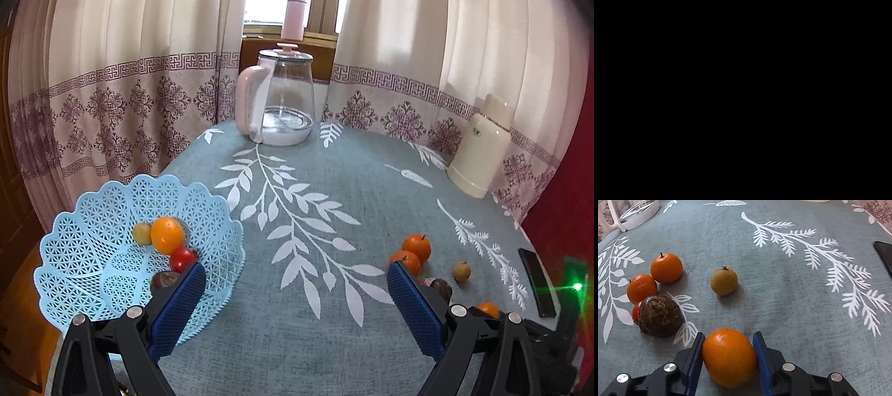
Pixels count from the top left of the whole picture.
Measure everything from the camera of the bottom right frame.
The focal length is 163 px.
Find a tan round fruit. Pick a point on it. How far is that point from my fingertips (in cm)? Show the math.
Where the fingertips would meet: pixel (730, 339), depth: about 12.9 cm
Tan round fruit: pixel (724, 281), depth: about 15.5 cm
Ahead = object depth - fingertip depth = 15.5 - 12.9 = 2.6 cm
Right of the fingertips: about -0.6 cm
Down from the fingertips: about -4.9 cm
Total distance = sqrt(ahead^2 + right^2 + down^2) = sqrt(2.6^2 + (-0.6)^2 + (-4.9)^2) = 5.6 cm
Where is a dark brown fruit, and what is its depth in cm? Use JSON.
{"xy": [661, 316], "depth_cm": 13.4}
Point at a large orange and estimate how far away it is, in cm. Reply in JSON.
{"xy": [729, 357], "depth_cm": 9.3}
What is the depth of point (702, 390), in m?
0.110
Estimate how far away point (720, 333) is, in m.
0.104
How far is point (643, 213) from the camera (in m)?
0.383
